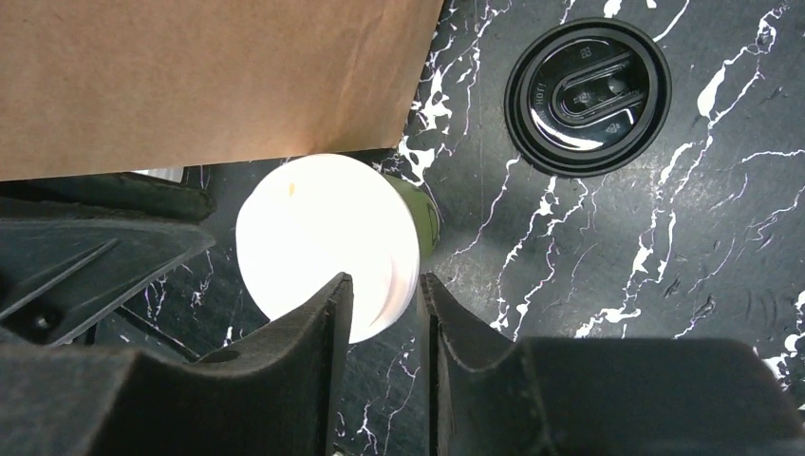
On which side, left or right, of the fingers is the black lid at pixel column 588, row 89? right
I need the approach-axis distance from the fingertips to the black lid at pixel column 588, row 89. Roughly is fine. 122 millimetres
Fingertips to the white sip lid at pixel column 326, row 222, what's the distance? Roughly is fine. 41 millimetres
